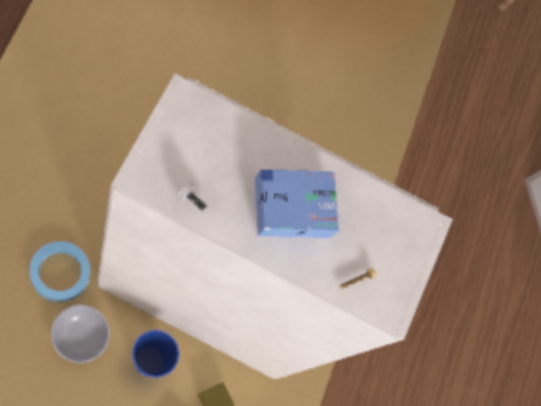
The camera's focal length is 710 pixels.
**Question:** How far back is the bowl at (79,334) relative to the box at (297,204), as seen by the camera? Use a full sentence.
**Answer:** The camera's distance to the bowl at (79,334) is greater than its distance to the box at (297,204) by 405mm.

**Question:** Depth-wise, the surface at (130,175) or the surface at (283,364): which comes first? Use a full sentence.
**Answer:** Of the surface at (283,364) and the surface at (130,175), the one nearer the lens is the surface at (130,175).

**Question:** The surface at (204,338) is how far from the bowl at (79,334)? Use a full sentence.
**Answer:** Between the bowl at (79,334) and the surface at (204,338), the distance is 220mm.

